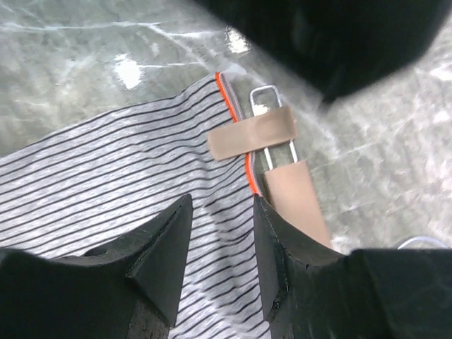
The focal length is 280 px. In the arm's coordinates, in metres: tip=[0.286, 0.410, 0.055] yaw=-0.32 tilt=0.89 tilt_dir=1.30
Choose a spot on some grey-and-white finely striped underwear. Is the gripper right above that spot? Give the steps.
Grey-and-white finely striped underwear: pixel (85, 185)
Spot straight below the gripper: (227, 195)
Gap right in the picture ≈ -0.099 m
Gap up in the picture ≈ 0.007 m
Picture right, in the arm's axes = (cos(yaw), sin(yaw)) = (cos(-0.32), sin(-0.32)) = (0.949, -0.315)
Picture up, in the arm's axes = (-sin(yaw), cos(yaw)) = (0.315, 0.949)
Move = gap right · picture right + gap up · picture up = -0.099 · (0.949, -0.315) + 0.007 · (0.315, 0.949) = (-0.092, 0.038) m
New position = tip + move = (0.286, 0.410) + (-0.092, 0.038) = (0.194, 0.448) m
Length of the move = √((-0.092)² + 0.038²) = 0.100 m
Lined up (within 0.02 m)? 0.100 ≥ 0.02, so no
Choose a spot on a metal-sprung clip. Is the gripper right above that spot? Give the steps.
Metal-sprung clip: pixel (272, 87)
Spot straight below the gripper: (227, 195)
Gap right in the picture ≈ 0.030 m
Gap up in the picture ≈ 0.073 m
Picture right, in the arm's axes = (cos(yaw), sin(yaw)) = (cos(-0.32), sin(-0.32)) = (0.949, -0.315)
Picture up, in the arm's axes = (-sin(yaw), cos(yaw)) = (0.315, 0.949)
Move = gap right · picture right + gap up · picture up = 0.030 · (0.949, -0.315) + 0.073 · (0.315, 0.949) = (0.051, 0.060) m
New position = tip + move = (0.286, 0.410) + (0.051, 0.060) = (0.337, 0.470) m
Length of the move = √(0.051² + 0.060²) = 0.079 m
Lined up (within 0.02 m)? 0.079 ≥ 0.02, so no
